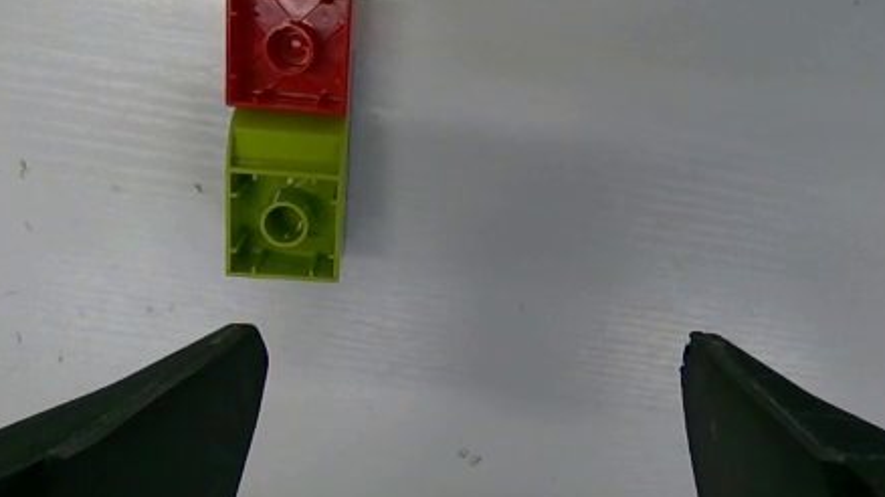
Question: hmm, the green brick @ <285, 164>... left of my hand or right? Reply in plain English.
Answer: Aligning the TCP with the green brick @ <285, 164> requires a shift to the left.

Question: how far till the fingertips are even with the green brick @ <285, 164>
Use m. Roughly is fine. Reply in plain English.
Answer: Measured along the approach axis, the fingertips are short of the green brick @ <285, 164> by 0.08 metres.

